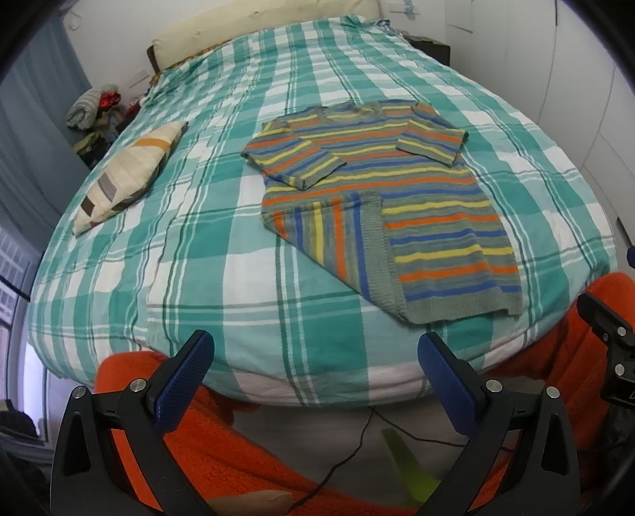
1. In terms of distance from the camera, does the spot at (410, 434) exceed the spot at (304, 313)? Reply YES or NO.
YES
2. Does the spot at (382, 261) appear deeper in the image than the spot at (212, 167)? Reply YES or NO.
NO
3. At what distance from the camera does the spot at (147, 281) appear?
33.7 cm
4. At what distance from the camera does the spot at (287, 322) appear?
28.8 cm
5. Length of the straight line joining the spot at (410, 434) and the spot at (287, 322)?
59.0 cm
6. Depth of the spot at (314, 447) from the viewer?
58.4 cm
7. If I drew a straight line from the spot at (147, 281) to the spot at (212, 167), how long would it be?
27.6 cm
